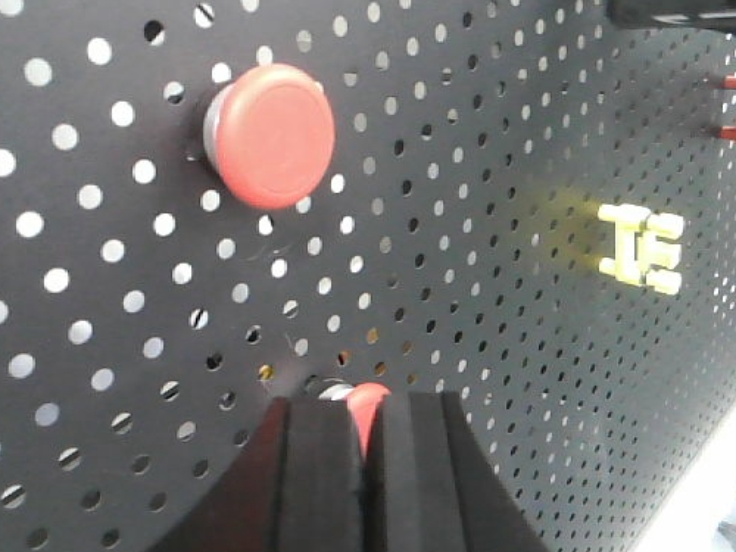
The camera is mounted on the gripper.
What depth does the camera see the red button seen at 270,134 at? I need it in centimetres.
About 19.7 centimetres

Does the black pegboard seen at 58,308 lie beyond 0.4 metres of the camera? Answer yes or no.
No

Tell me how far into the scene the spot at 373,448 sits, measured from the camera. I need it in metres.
About 0.094 metres

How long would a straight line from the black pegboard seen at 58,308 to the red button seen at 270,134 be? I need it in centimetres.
About 7.2 centimetres

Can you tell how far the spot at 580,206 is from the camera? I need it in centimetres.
About 38.1 centimetres

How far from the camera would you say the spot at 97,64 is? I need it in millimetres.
About 184 millimetres

